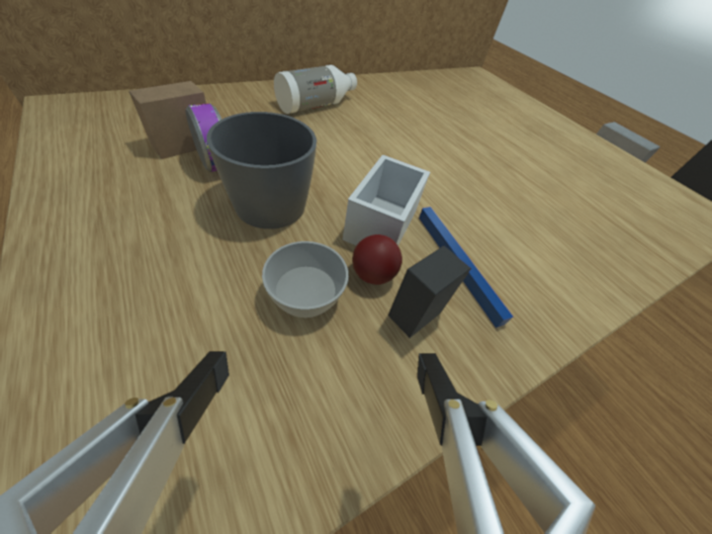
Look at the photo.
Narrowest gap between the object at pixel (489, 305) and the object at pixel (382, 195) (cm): 0.8
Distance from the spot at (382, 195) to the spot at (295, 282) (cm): 19.8
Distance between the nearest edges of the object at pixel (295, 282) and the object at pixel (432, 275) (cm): 5.0
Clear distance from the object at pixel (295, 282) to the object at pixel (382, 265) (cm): 1.3
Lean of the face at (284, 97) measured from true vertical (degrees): 0
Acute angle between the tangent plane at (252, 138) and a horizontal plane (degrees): 83
